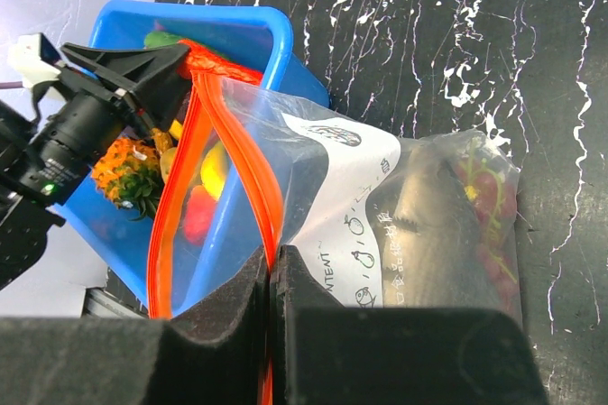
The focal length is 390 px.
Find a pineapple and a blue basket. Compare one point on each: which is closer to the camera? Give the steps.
Pineapple: pixel (125, 174), depth ≈ 53.6 cm
Blue basket: pixel (247, 32), depth ≈ 37.6 cm
Compare the depths: 37.6 < 53.6
Closer: blue basket
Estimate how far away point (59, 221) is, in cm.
36.6
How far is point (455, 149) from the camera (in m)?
0.333
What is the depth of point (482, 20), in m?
0.348
